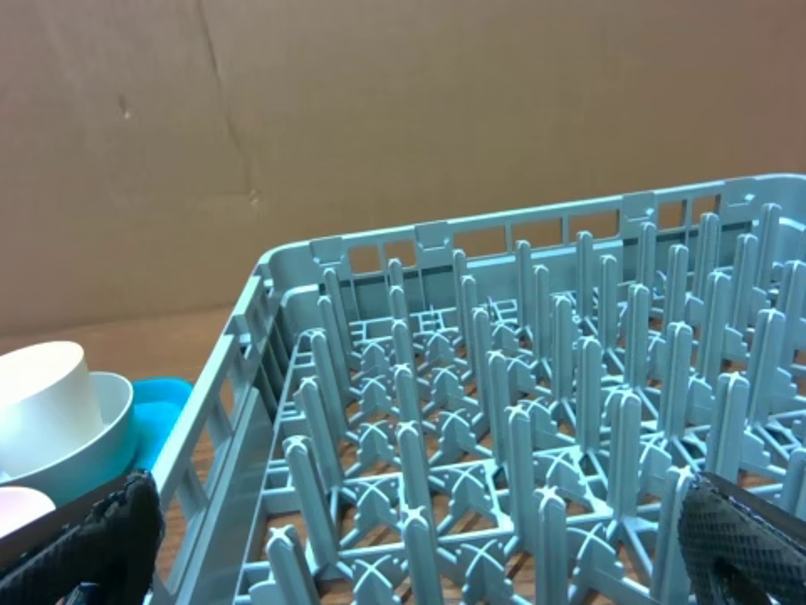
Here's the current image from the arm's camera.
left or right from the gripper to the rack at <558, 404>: right
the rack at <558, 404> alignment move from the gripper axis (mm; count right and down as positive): (98, 157)
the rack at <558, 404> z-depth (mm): 388
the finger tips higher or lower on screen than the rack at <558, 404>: lower
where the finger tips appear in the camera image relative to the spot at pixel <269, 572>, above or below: above
